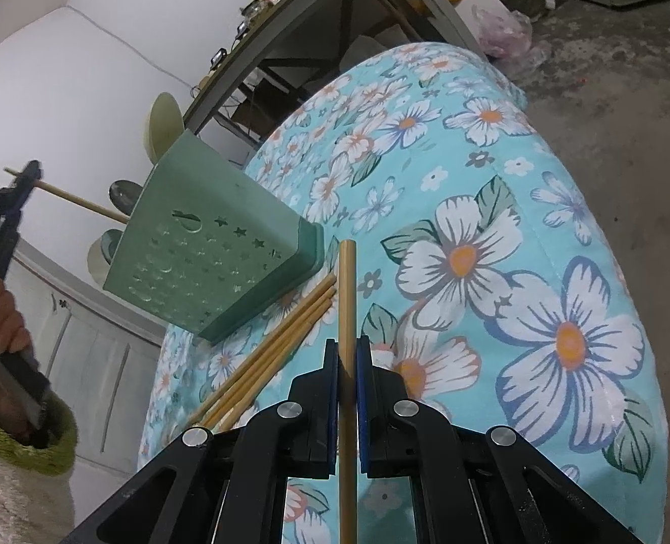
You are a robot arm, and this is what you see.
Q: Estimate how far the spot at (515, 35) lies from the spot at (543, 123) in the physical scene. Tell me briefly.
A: From the spot at (543, 123) to the spot at (515, 35) it is 534 mm.
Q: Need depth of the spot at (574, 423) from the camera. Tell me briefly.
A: The z-distance from the camera to the spot at (574, 423) is 71 mm.
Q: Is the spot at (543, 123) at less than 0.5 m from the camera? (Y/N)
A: N.
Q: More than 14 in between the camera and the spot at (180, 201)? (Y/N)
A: N.
